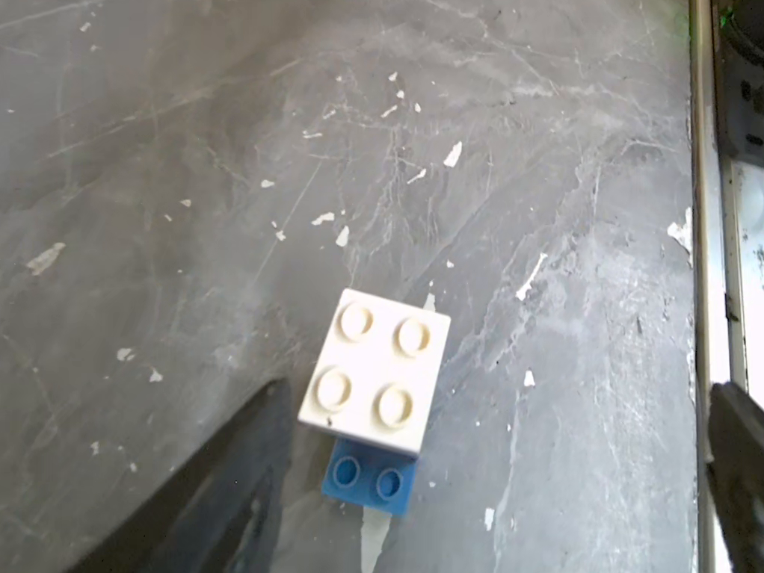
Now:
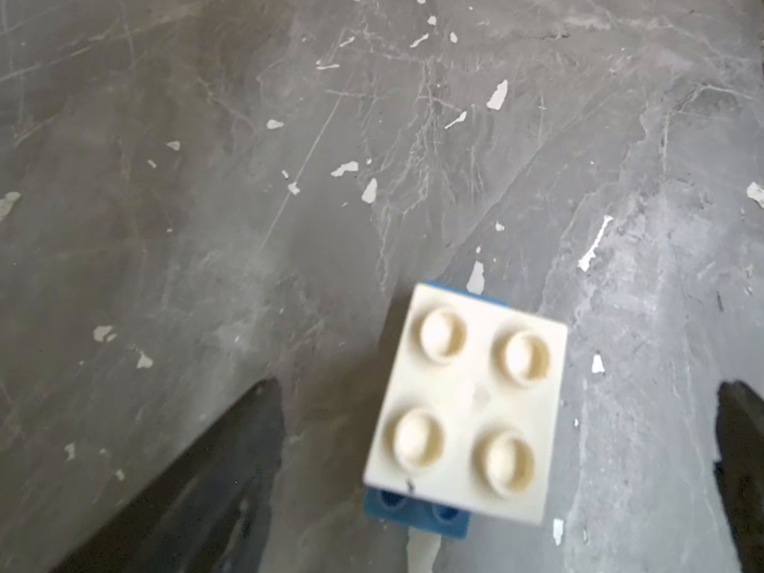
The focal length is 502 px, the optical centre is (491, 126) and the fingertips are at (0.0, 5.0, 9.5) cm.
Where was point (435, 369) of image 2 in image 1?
[351, 344]
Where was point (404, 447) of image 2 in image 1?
[326, 395]
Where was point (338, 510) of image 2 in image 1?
[306, 498]
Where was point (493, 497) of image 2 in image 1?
[385, 429]
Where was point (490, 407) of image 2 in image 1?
[388, 370]
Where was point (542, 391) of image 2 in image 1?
[424, 360]
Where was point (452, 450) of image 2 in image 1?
[359, 398]
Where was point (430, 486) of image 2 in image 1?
[343, 422]
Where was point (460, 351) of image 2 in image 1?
[368, 332]
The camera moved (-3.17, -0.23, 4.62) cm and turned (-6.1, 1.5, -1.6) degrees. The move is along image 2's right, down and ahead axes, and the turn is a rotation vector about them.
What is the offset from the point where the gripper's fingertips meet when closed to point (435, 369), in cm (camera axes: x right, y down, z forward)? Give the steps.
In image 1: (351, 344)
Lens distortion: small
With the camera's turn undone = (351, 344) rotated by (6.1, -1.5, 1.6) degrees = (337, 280)
Shift in x = 337 - 435 = -98 px
Pixels from centre = 337 - 491 = -154 px
Depth = (focal length * move right - pixels from centre * move ahead) / shift = (502 * (-3.17) - (-154) * 4.62) / (-98) = (-1591.34 - (-711.48)) / (-98) = -879.86 / (-98) = 9.0 cm
Right of the camera ≈ -1.0 cm
Down from the camera ≈ 4.1 cm
Offset = (right, down, depth) - fingertips = (-1.0, 4.1, 9.0) - (0.0, 5.0, 9.5) = (-1.0, -0.9, -0.5) cm
Is that point where the fingertips would close? maybe
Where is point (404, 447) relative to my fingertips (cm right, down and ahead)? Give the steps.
In image 1: (326, 395)
Lens distortion: small
With the camera's turn undone = (326, 395) rotated by (6.1, -1.5, 1.6) degrees = (313, 327)
Shift in y = 327 - 447 = -120 px
Pixels from centre = 327 - 126 = 201 px
Depth = (focal length * move down - pixels from centre * move ahead) / shift = (502 * (-0.23) - 201 * 4.62) / (-120) = (-115.46 - 928.62) / (-120) = -1044.08 / (-120) = 8.7 cm
Right of the camera ≈ -1.5 cm
Down from the camera ≈ 5.2 cm
Offset = (right, down, depth) - fingertips = (-1.5, 5.2, 8.7) - (0.0, 5.0, 9.5) = (-1.5, 0.2, -0.8) cm
Is that point where the fingertips would close? yes
